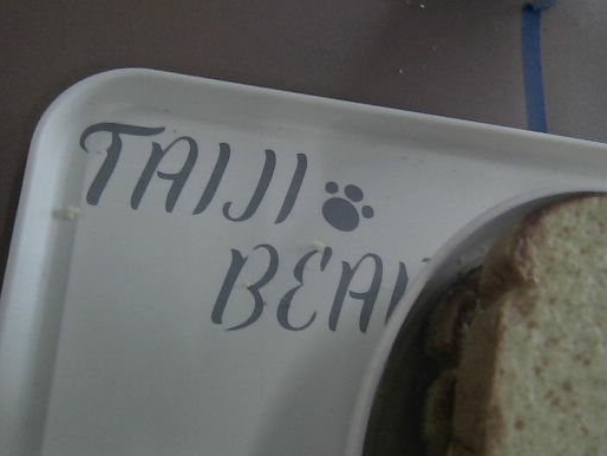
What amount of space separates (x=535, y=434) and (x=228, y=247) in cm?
11.1

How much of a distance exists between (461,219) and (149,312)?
12.3 centimetres

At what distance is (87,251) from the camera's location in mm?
180

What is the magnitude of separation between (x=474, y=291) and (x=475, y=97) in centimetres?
11.0

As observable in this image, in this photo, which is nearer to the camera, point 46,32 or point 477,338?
point 477,338

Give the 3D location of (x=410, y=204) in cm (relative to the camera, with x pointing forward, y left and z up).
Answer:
(21.4, -4.2, 0.9)

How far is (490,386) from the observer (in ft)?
0.41

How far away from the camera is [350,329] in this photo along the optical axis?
7.66 inches

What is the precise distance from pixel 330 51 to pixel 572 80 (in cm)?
11.8

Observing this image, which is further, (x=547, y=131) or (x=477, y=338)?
(x=547, y=131)

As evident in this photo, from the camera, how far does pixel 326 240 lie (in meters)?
0.20

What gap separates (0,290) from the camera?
0.17 meters

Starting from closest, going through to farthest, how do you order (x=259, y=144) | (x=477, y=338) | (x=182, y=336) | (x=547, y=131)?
1. (x=477, y=338)
2. (x=182, y=336)
3. (x=259, y=144)
4. (x=547, y=131)

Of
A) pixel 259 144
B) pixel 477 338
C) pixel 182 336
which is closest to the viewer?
pixel 477 338

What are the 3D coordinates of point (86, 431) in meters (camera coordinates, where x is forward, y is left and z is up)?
(0.165, 0.065, -0.061)

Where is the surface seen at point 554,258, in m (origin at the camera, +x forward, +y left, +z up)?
(0.138, -0.063, -0.008)

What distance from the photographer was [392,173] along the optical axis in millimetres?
216

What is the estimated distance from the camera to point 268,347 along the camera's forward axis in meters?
0.18

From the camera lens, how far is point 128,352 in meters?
0.17

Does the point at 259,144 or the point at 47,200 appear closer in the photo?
the point at 47,200

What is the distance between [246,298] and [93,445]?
0.211 feet

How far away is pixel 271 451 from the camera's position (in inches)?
6.93

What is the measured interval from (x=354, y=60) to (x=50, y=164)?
0.12 m
